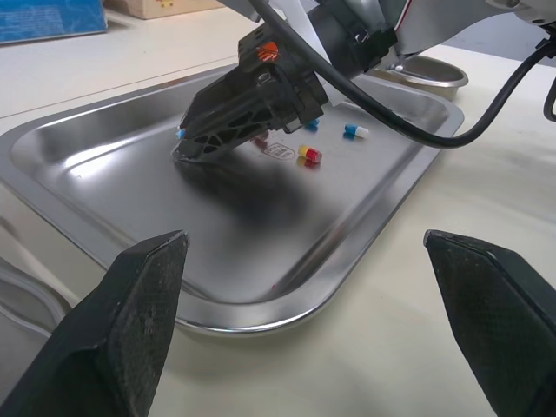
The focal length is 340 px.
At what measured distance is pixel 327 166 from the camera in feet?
0.798

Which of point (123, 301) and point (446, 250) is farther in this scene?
point (446, 250)

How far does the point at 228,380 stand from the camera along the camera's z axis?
11.7 cm

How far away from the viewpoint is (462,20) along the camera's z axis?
0.176m

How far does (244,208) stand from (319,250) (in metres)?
0.050

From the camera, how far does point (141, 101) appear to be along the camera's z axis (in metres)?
0.257

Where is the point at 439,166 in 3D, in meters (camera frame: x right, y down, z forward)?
(0.121, -0.031, 0.258)

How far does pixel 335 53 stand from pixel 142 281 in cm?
16.2

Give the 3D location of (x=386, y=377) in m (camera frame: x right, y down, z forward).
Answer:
(0.040, 0.063, 0.126)

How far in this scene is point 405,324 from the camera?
5.71 inches

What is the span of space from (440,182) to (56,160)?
25.1 centimetres

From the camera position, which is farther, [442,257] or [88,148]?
[88,148]

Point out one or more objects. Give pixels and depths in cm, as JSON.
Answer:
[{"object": "red-yellow capsule", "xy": [309, 155], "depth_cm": 24.4}]

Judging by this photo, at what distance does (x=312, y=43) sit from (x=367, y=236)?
0.348 ft

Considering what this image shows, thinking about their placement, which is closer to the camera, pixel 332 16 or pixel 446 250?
pixel 446 250

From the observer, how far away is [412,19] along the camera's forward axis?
0.179 meters

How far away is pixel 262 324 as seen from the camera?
0.113 meters

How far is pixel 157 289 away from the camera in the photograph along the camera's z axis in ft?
0.253
